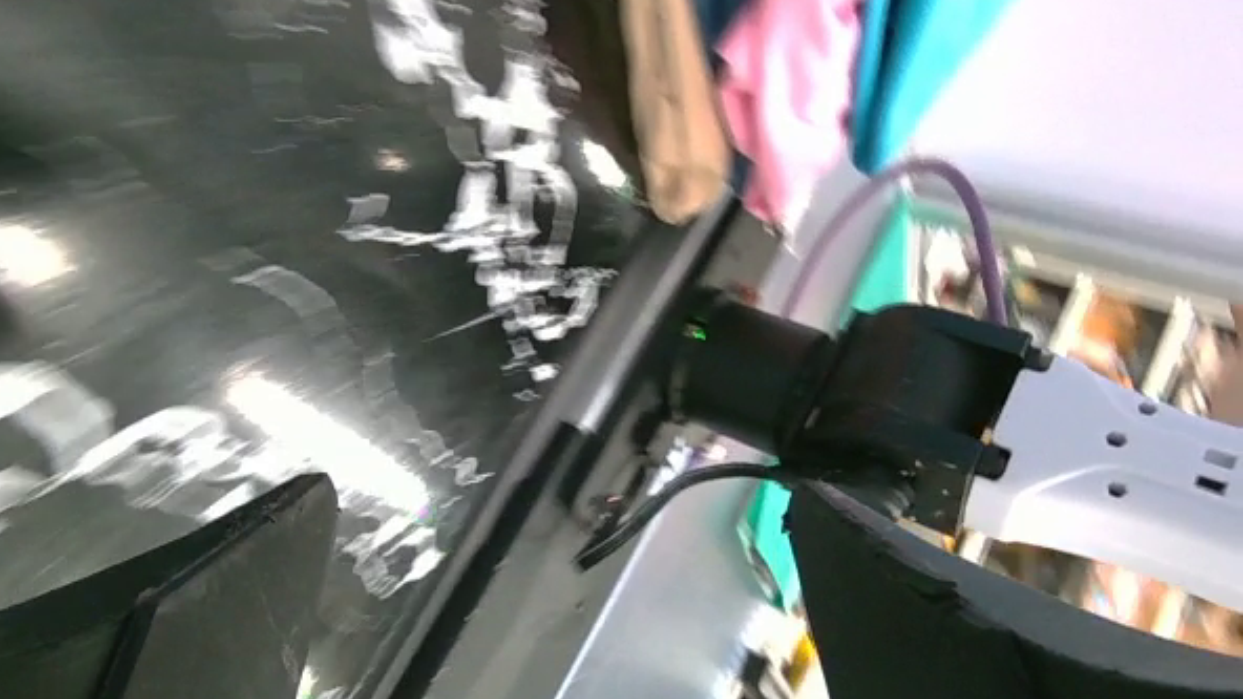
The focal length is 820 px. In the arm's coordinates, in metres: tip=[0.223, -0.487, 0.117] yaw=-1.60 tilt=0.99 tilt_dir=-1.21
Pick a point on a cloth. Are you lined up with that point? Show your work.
Cloth: at (677, 110)
Going straight down, the gripper lands at: (236, 334)
Error right in the image: about 0.173 m
Error up in the image: about 0.025 m
Image right, in the arm's axes = (cos(yaw), sin(yaw)) = (cos(-1.60), sin(-1.60)) = (-0.029, -1.000)
Image up, in the arm's axes = (-sin(yaw), cos(yaw)) = (1.000, -0.029)
Move = error right * image right + error up * image up = 0.173 * (-0.029, -1.000) + 0.025 * (1.000, -0.029) = (0.020, -0.174) m
Target = tip + move = (0.223, -0.487) + (0.020, -0.174) = (0.243, -0.661) m
Length of the move = sqrt(0.020^2 + (-0.174)^2) = 0.175 m
Lined up (within 0.02 m)? 0.175 >= 0.02, so no
